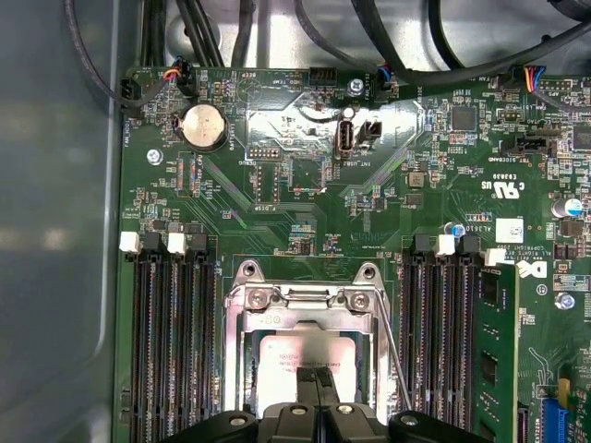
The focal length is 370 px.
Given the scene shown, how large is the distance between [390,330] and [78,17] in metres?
0.181

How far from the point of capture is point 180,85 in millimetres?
161

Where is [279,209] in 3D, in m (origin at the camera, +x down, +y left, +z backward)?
(-0.008, 0.008, -0.172)

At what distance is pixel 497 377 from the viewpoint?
0.147m

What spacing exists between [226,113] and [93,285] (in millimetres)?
98

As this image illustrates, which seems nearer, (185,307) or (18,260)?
(18,260)

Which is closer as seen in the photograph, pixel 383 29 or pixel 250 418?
pixel 250 418

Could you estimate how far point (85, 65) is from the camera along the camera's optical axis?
0.139m

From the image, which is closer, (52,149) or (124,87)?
(52,149)

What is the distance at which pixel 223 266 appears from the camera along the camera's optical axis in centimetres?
17.1

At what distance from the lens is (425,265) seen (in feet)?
0.544

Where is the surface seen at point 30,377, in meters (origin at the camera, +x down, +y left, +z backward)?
(0.050, 0.089, -0.120)

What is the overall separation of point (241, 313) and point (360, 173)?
8.6 centimetres

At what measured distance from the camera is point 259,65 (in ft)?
0.619

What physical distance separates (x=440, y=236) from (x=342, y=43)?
4.37 inches

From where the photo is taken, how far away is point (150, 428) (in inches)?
6.60

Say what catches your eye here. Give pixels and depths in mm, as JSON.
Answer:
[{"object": "lowered cover", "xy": [304, 319], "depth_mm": 164}, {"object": "cpu", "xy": [294, 354], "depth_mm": 162}]

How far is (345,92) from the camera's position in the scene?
17.3cm
